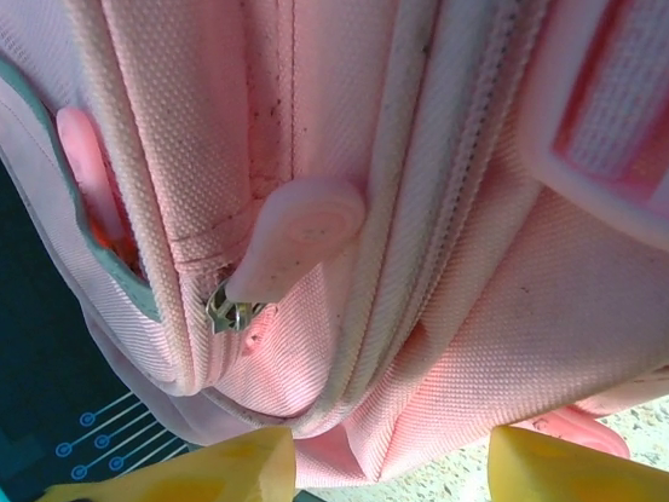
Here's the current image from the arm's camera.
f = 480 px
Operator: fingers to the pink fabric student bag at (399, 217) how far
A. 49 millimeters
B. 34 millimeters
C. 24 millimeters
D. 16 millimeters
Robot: A. 49 millimeters
